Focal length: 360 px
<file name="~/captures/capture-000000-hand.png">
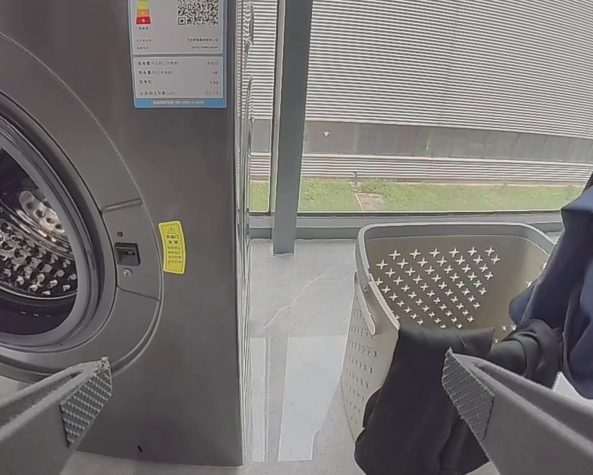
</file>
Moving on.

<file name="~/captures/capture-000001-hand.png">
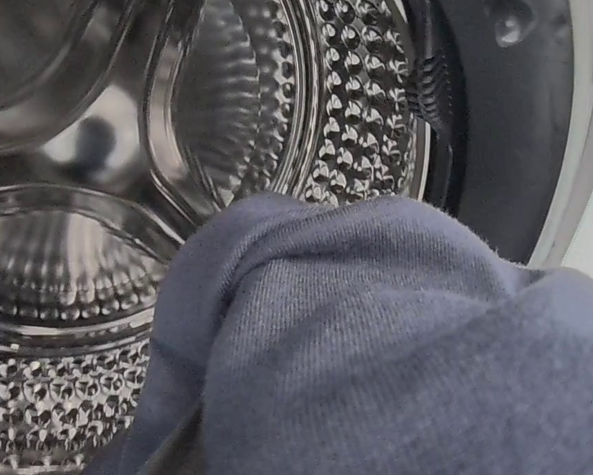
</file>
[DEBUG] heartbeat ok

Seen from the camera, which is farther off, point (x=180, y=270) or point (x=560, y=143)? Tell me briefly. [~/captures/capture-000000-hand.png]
The farther one is point (x=560, y=143).

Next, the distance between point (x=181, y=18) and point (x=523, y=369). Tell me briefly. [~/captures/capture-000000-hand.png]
Approximately 523 mm.

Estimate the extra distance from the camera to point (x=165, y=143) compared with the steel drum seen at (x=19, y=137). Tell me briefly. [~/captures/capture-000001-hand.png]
That's about 78 mm.

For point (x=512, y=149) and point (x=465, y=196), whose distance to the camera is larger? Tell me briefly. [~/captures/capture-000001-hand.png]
Point (x=465, y=196) is deeper.

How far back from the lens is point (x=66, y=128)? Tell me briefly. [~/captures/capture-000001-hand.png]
It's 248 mm away.

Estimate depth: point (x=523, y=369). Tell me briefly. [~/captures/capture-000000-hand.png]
412 mm from the camera.

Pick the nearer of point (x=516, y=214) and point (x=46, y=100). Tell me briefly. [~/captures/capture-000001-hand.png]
Point (x=516, y=214) is the nearer one.

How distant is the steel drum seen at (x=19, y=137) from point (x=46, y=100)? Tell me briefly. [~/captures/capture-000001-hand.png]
About 39 mm.

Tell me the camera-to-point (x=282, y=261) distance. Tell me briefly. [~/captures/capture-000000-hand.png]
About 1065 mm from the camera.

